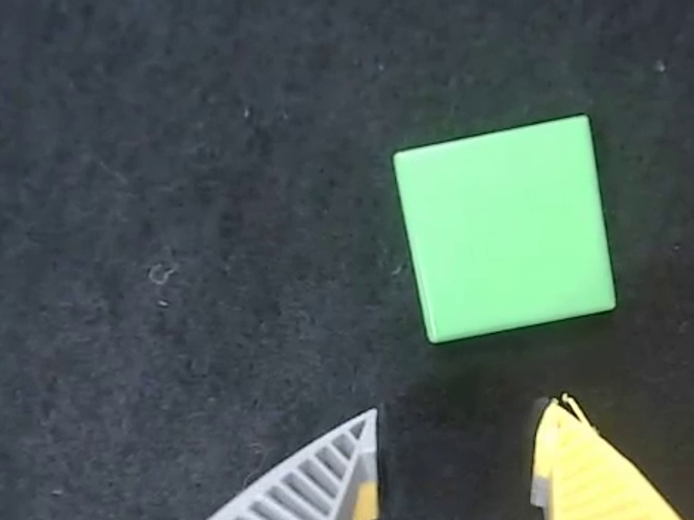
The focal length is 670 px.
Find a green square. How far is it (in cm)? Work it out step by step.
Location: (504, 229)
Edges: (489, 132), (527, 326)
Size in the image = sqrt((527 - 489)^2 + (326 - 132)^2) = 198 px
Real size ≈ 3.5 cm
Distance from the camera = focal length * real size / size in the image = 670 * 3.5 / 198 = 11.8 cm
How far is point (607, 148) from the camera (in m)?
0.13
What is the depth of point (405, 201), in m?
0.12
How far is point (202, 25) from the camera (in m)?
0.12
